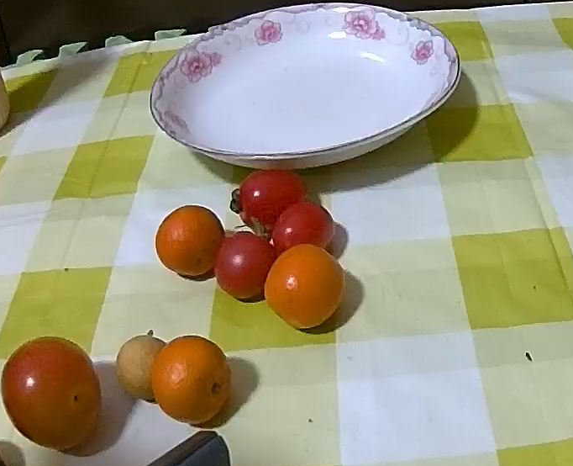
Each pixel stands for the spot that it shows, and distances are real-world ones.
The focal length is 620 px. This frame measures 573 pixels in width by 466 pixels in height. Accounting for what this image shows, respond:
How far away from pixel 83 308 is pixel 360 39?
253 millimetres

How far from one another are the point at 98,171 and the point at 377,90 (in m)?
0.177

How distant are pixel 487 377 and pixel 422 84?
0.650 ft

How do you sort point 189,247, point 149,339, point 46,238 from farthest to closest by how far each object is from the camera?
point 46,238, point 189,247, point 149,339

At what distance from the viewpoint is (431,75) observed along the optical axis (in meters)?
0.361

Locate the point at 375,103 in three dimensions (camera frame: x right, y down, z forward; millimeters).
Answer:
(51, -78, 368)

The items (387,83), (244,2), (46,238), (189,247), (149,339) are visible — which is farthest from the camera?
(244,2)

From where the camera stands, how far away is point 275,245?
10.98 inches

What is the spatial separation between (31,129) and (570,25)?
0.401 metres

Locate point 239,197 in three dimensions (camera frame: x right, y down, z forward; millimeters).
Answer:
(-23, -17, 303)

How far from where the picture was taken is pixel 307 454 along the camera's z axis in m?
0.219

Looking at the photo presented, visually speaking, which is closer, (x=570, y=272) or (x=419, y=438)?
(x=419, y=438)

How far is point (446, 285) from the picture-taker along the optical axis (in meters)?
0.269

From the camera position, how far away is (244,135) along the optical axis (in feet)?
1.189

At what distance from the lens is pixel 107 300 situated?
0.958 ft

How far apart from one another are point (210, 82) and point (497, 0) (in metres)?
0.232

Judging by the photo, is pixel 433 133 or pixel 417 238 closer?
pixel 417 238

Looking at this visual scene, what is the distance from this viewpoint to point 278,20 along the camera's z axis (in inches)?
16.74

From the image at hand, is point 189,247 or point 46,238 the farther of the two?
point 46,238

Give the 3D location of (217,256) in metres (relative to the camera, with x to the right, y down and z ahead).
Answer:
(-0.031, 0.010, 0.281)

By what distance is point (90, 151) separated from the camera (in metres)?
0.388

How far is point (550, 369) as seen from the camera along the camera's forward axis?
227mm

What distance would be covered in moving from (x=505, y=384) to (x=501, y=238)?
0.082 meters
